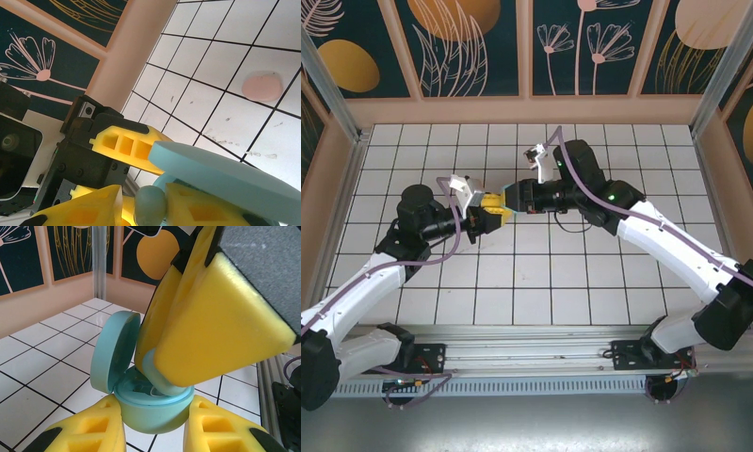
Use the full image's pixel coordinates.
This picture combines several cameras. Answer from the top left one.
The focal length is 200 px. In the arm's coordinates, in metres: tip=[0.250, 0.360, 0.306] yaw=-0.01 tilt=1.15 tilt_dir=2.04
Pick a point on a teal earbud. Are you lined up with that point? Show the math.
Teal earbud: pixel (150, 207)
Going straight down, the gripper lands at: (298, 212)
Offset right in the picture: about 0.010 m, ignoring height (the point only appears left of the landing spot because of the viewpoint)
Offset up in the picture: about -0.007 m, ignoring height (the point only appears above the landing spot because of the viewpoint)
Picture right, in the arm's axes = (cos(yaw), sin(yaw)) = (cos(-0.01), sin(-0.01)) = (1.000, -0.010)
Picture up, in the arm's axes = (-sin(yaw), cos(yaw)) = (0.010, 1.000)
Move = offset right * picture right + offset up * picture up = 0.010 * (1.000, -0.010) + (-0.007) * (0.010, 1.000) = (0.010, -0.007) m
Target = tip + move = (0.250, 0.360) + (0.010, -0.007) = (0.260, 0.353) m
Distance to move = sqrt(0.010^2 + (-0.007)^2) = 0.012 m
Lined up (within 0.02 m)? 0.012 < 0.02, so yes
